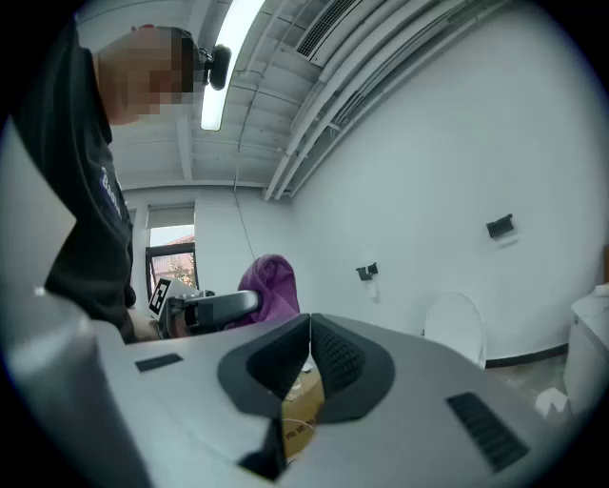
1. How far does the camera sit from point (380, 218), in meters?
1.221 m.
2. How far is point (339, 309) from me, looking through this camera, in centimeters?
The camera is 173.4 cm from point (339, 309).
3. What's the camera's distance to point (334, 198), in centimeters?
166.9 cm, roughly.
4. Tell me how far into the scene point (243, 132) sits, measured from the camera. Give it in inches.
It's roughly 53.3 in from the lens.
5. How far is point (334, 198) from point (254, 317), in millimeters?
It comes to 1692 mm.
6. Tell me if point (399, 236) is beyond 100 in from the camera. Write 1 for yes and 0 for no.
0
